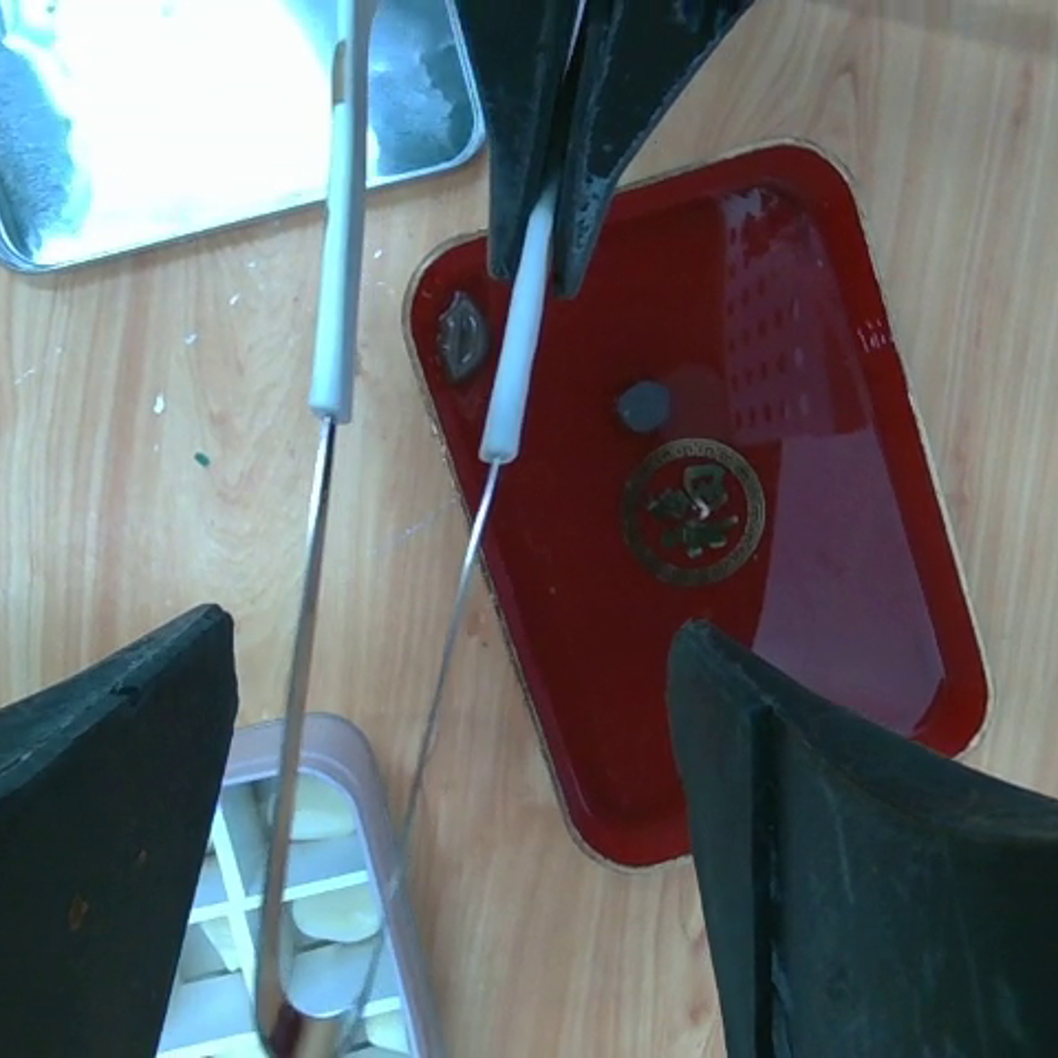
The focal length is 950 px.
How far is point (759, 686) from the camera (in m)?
0.109
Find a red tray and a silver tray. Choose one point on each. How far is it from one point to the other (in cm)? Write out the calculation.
Red tray: at (752, 519), depth ≈ 35.7 cm
Silver tray: at (135, 111), depth ≈ 33.2 cm
Offset in the image plane ≈ 26.7 cm
Depth offset = 35.7 - 33.2 = 2.5 cm
Straight-line distance = √(offset in the image plane² + depth offset²) = √(26.7² + 2.5²) = 26.8 cm
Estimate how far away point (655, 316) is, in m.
0.348
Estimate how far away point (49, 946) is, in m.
0.088
